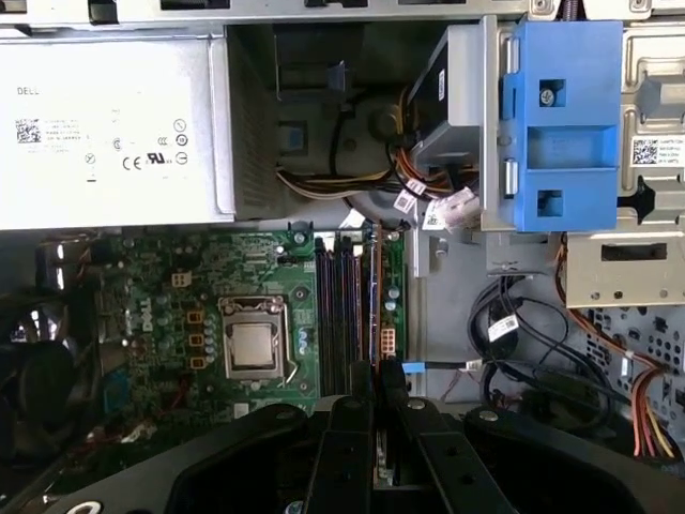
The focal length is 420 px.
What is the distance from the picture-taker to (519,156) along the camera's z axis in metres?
0.171

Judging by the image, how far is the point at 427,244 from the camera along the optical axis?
331 millimetres

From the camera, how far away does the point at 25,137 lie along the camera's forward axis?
0.178 metres

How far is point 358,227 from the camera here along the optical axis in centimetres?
32.7

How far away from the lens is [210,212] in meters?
0.182

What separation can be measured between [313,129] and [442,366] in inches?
8.23

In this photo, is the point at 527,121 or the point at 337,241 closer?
the point at 527,121

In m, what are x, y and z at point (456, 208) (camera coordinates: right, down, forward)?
(0.056, -0.026, 0.207)

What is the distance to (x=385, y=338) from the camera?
0.324 metres

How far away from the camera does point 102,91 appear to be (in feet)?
0.577

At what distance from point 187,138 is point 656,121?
19.8 centimetres

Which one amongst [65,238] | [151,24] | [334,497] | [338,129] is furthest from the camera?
[338,129]

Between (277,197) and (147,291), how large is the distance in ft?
0.426

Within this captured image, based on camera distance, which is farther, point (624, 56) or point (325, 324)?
point (325, 324)

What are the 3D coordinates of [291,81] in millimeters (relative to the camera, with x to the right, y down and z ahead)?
(-22, -76, 179)

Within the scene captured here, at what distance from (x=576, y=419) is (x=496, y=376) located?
0.063 meters

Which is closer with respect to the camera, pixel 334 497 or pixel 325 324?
pixel 334 497

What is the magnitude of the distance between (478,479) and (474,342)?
0.911 ft

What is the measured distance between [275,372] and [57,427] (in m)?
0.145

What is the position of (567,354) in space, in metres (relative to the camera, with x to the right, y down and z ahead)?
(0.176, 0.073, 0.330)

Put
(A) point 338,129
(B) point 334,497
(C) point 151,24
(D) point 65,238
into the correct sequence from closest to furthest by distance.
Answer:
(B) point 334,497 → (C) point 151,24 → (D) point 65,238 → (A) point 338,129

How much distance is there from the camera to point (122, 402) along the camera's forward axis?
0.335 meters

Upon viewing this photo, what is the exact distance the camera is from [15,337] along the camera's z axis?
0.212m
